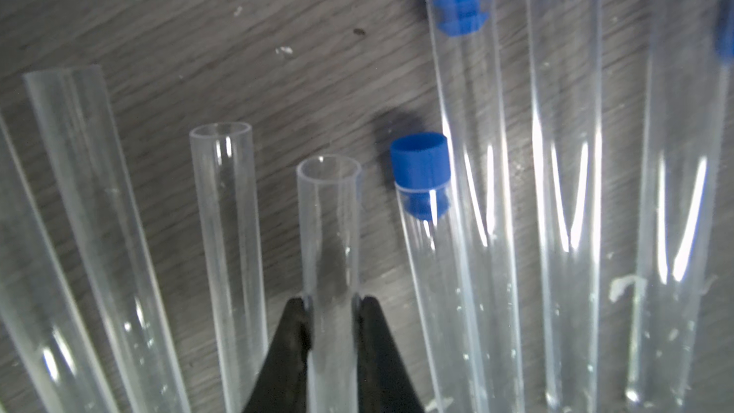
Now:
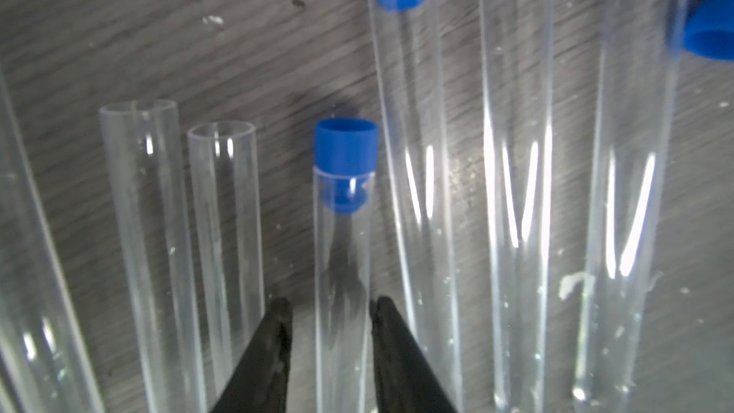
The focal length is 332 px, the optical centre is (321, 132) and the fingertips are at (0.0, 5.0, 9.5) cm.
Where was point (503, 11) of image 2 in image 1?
[550, 29]
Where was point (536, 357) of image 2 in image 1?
[589, 359]
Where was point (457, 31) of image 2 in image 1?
[506, 49]
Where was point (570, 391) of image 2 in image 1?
[623, 393]
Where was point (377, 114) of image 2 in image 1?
[433, 127]
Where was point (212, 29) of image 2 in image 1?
[283, 59]
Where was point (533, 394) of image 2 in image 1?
[586, 395]
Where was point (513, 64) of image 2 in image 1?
[561, 78]
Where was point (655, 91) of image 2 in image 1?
[705, 97]
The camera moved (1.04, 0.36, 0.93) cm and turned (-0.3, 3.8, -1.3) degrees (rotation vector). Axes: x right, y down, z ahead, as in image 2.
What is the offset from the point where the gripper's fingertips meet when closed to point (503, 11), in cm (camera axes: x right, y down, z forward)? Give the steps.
Match in image 1: (550, 29)
Lens distortion: small
With the camera's turn undone = (550, 29) rotated by (0.3, -3.8, 1.3) degrees = (521, 36)
Shift in y = 36 - 11 = 25 px
Pixels from centre = 36 - 132 = -96 px
Depth = (focal length · move down - pixels from centre · move ahead) / shift = (332 · 0.36 - (-96) · 0.93) / 25 = (119.52 - (-89.28)) / 25 = 208.8 / 25 = 8.4 cm
Right of the camera = (x - centre x) · depth / focal length = (503 - 321) · 8.4 / 332 = 4.6 cm
Down from the camera = (y - centre y) · depth / focal length = (11 - 132) · 8.4 / 332 = -3.1 cm
From the fingertips = (right, down, depth) - fingertips = (4.6, -3.1, 8.4) - (0.0, 5.0, 9.5) = (4.6, -8.1, -1.1) cm
Between the fingers? no
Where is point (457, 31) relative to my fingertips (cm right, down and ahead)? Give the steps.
Match in image 1: (506, 49)
Lens distortion: small
With the camera's turn undone = (506, 49) rotated by (0.3, -3.8, 1.3) degrees = (480, 54)
Shift in x = 480 - 457 = 23 px
Pixels from centre = 480 - 321 = 159 px
Depth = (focal length · move right - pixels from centre · move ahead) / shift = (332 · 1.04 - 159 · 0.93) / 23 = (345.28 - 147.87) / 23 = 197.41 / 23 = 8.6 cm
Right of the camera = (x - centre x) · depth / focal length = (457 - 321) · 8.6 / 332 = 3.5 cm
Down from the camera = (y - centre y) · depth / focal length = (31 - 132) · 8.6 / 332 = -2.6 cm
From the fingertips = (right, down, depth) - fingertips = (3.5, -2.6, 8.6) - (0.0, 5.0, 9.5) = (3.5, -7.6, -0.9) cm
Between the fingers? no
